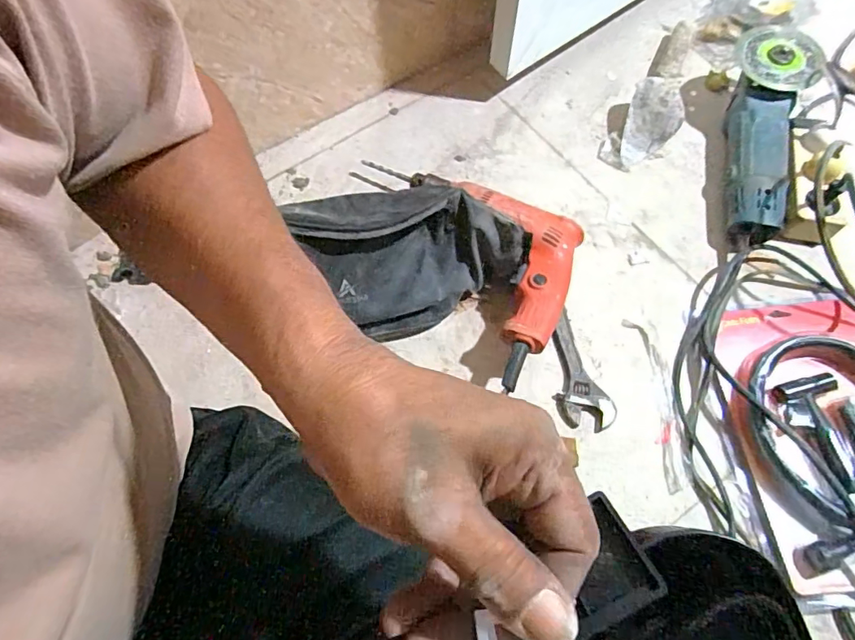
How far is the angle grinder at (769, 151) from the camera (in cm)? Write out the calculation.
Edges: (785, 28), (749, 247)
Physical size ≈ 27.3 cm
Size in pixels = √((785 − 749)² + (247 − 28)²) = 222 px
Focal length ≈ 510 px
Distance = focal length × physical size / size in pixels = 510 × 27.3 / 222 = 62.7 cm
